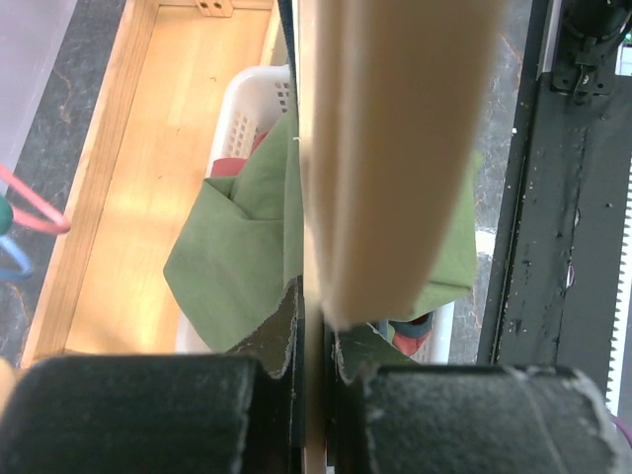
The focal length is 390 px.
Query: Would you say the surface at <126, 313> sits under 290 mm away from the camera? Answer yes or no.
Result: No.
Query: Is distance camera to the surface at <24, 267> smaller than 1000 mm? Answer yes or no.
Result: Yes.
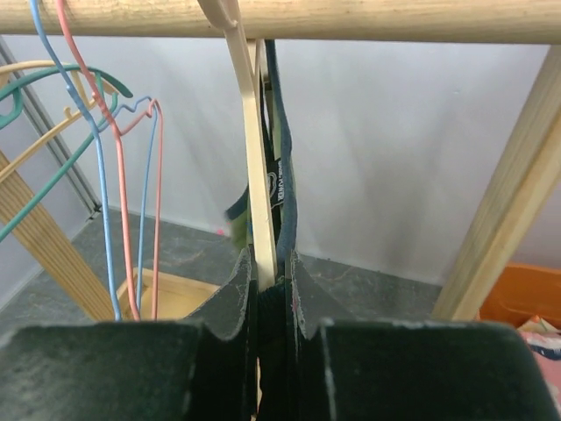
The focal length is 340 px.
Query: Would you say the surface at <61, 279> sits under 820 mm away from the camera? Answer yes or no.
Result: Yes.
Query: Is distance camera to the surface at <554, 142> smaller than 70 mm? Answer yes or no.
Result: No.
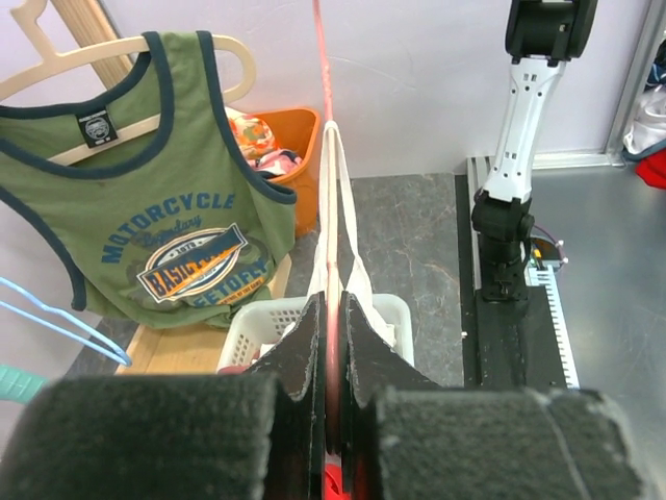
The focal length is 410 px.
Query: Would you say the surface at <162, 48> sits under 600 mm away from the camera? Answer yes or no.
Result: Yes.
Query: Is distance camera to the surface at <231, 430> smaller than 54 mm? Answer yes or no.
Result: Yes.
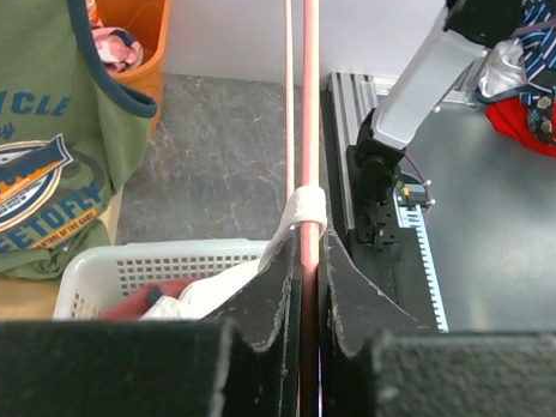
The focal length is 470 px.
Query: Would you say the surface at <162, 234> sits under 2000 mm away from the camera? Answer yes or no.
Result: Yes.
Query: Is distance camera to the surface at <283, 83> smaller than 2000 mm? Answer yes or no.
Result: Yes.
